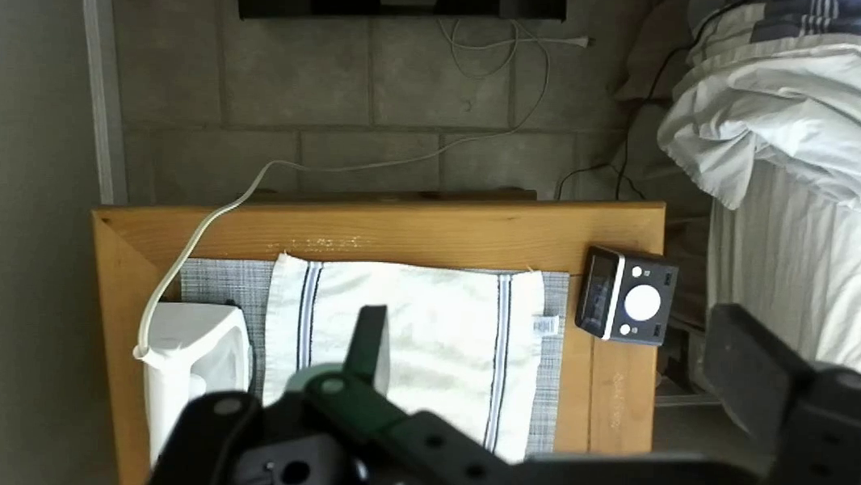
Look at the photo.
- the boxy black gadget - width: 10.0 centimeters
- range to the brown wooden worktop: 67.4 centimeters
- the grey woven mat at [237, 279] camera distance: 66.8 centimeters
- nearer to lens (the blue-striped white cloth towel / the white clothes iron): the white clothes iron
